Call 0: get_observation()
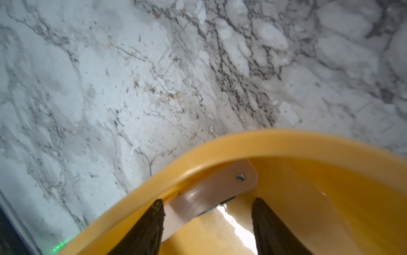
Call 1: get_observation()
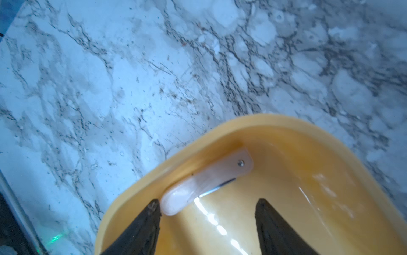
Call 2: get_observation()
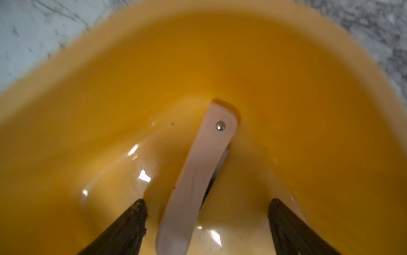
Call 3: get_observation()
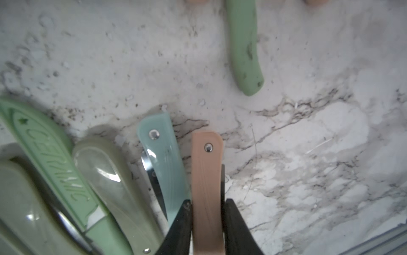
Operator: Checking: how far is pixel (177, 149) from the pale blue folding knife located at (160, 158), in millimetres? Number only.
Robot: 12
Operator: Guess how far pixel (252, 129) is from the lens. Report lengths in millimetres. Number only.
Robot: 116
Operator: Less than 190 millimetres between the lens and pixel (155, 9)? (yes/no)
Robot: Yes.
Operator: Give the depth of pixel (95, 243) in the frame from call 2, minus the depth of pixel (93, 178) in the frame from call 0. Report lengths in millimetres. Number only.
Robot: -78
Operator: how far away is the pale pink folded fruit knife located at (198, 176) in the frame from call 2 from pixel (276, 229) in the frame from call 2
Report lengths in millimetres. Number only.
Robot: 58
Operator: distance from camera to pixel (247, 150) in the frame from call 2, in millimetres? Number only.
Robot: 98
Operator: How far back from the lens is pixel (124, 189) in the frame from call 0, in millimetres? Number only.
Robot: 130
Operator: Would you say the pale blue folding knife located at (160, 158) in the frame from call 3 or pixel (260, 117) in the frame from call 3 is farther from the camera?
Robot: pixel (260, 117) in the frame from call 3
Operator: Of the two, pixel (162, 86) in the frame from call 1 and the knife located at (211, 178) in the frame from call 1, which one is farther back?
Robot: pixel (162, 86) in the frame from call 1
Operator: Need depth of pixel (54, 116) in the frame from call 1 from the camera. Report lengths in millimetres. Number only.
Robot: 182
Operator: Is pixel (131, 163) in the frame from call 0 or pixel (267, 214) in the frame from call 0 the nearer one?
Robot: pixel (267, 214) in the frame from call 0
